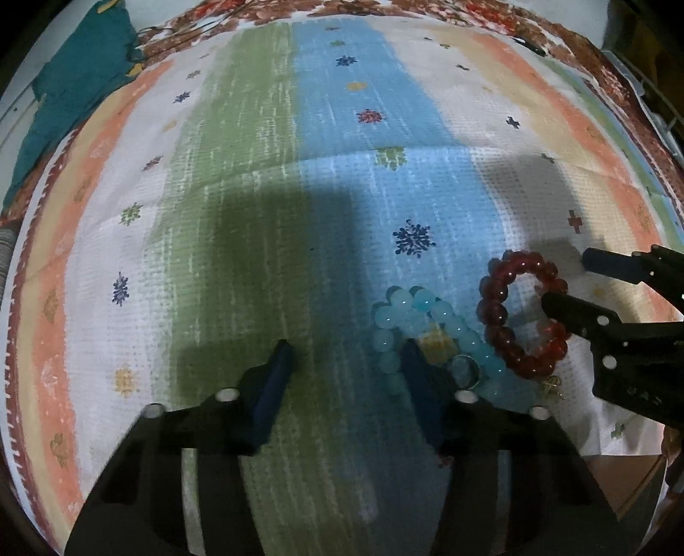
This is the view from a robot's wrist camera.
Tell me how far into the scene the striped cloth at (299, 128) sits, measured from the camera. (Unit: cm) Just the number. 16.8
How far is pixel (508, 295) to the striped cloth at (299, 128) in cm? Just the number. 17.8
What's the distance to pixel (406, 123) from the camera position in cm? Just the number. 17.0
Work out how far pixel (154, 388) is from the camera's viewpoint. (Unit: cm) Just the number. 10.7
